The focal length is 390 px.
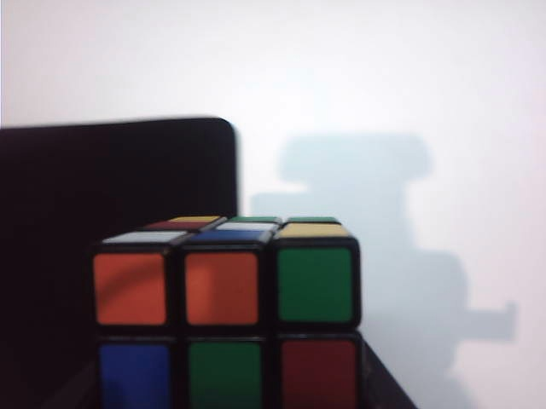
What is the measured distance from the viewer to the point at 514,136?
0.725 feet

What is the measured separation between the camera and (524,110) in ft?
0.726

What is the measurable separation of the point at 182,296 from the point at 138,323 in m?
0.011

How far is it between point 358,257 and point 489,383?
18.4 cm

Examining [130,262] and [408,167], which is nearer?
[130,262]

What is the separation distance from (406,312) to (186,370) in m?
0.167

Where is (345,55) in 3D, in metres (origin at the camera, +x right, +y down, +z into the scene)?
(0.042, -0.090, 0.237)

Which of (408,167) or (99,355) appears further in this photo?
(408,167)

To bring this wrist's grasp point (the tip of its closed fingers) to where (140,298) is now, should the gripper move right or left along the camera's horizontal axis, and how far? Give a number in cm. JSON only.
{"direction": "left", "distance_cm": 2.0}

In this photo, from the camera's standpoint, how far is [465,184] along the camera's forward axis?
222 millimetres

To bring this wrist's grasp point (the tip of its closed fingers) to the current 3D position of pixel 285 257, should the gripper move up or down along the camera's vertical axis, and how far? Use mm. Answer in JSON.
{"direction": "up", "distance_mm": 26}

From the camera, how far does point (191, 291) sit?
8.2 centimetres

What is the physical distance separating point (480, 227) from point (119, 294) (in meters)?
0.201

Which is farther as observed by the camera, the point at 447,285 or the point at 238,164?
the point at 238,164

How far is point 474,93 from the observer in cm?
22.6

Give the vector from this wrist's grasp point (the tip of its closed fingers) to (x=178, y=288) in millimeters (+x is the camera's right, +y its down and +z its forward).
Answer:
(-12, -19, -13)

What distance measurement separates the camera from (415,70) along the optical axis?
0.231 meters

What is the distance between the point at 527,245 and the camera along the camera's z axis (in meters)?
0.215

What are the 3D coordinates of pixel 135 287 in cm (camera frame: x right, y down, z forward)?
(-3.0, 1.8, 8.3)

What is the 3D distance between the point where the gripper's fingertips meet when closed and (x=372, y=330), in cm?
14.5

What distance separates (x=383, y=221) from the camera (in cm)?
22.6

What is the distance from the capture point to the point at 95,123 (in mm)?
253

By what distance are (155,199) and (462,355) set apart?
0.654ft

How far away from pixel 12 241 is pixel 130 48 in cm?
14.7

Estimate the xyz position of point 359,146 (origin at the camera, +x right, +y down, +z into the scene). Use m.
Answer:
(0.049, -0.034, 0.232)
